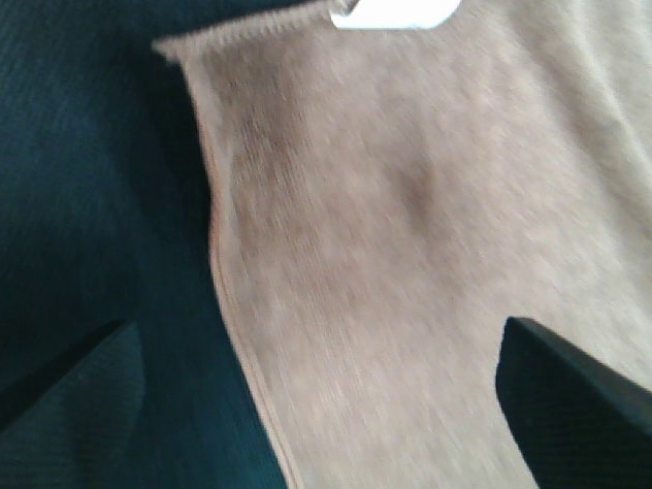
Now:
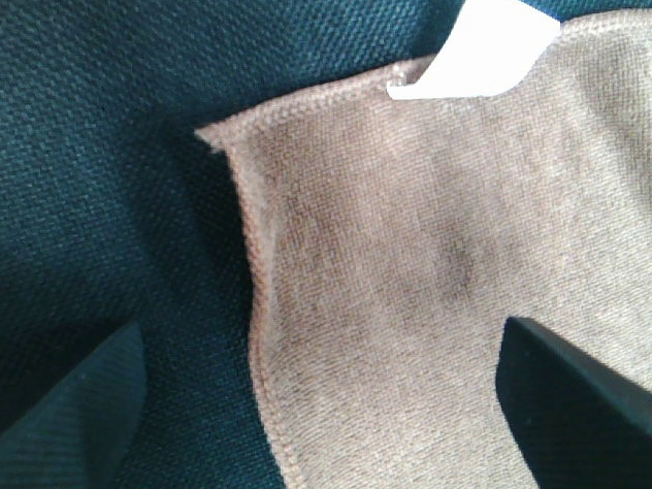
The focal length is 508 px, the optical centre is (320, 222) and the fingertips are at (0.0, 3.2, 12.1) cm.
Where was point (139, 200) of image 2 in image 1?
[106, 119]
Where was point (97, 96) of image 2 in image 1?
[66, 20]
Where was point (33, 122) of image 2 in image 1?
[8, 44]
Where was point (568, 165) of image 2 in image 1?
[499, 95]
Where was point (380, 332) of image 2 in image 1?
[330, 246]
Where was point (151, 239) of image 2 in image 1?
[120, 158]
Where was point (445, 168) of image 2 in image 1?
[386, 95]
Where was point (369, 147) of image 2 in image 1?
[316, 73]
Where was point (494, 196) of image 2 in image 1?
[432, 122]
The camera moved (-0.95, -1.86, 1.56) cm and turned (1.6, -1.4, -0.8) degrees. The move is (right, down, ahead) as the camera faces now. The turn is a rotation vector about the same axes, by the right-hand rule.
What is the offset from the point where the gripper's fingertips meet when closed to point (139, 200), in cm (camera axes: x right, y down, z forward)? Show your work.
Same point in image 1: (106, 119)
Lens distortion: small
Corrected for the turn = (106, 119) rotated by (-1.6, 1.4, 0.8) degrees = (123, 132)
Parallax in y = 132 - 200 = -68 px
Pixels from centre = 132 - 222 = -90 px
Depth = (focal length · move down - pixels from centre · move ahead) / parallax = (508 · (-1.86) - (-90) · 1.56) / (-68) = (-944.88 - (-140.4)) / (-68) = -804.48 / (-68) = 11.8 cm
Right of the camera = (x - centre x) · depth / focal length = (139 - 320) · 11.8 / 508 = -4.2 cm
Down from the camera = (y - centre y) · depth / focal length = (200 - 222) · 11.8 / 508 = -0.5 cm
Offset = (right, down, depth) - fingertips = (-4.2, -0.5, 11.8) - (0.0, 3.2, 12.1) = (-4.2, -3.7, -0.3) cm
Would closing now pinch that exact spot? no
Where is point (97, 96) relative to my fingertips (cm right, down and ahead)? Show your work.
Same point in image 1: (66, 20)
Lens distortion: small
Corrected for the turn = (66, 20) rotated by (-1.6, 1.4, 0.8) degrees = (87, 35)
Parallax in y = 35 - 96 = -61 px
Pixels from centre = 35 - 222 = -187 px
Depth = (focal length · move down - pixels from centre · move ahead) / parallax = (508 · (-1.86) - (-187) · 1.56) / (-61) = (-944.88 - (-291.72)) / (-61) = -653.16 / (-61) = 10.7 cm
Right of the camera = (x - centre x) · depth / focal length = (97 - 320) · 10.7 / 508 = -4.7 cm
Down from the camera = (y - centre y) · depth / focal length = (96 - 222) · 10.7 / 508 = -2.7 cm
Offset = (right, down, depth) - fingertips = (-4.7, -2.7, 10.7) - (0.0, 3.2, 12.1) = (-4.7, -5.9, -1.4) cm
Would closing now pinch that exact spot? no
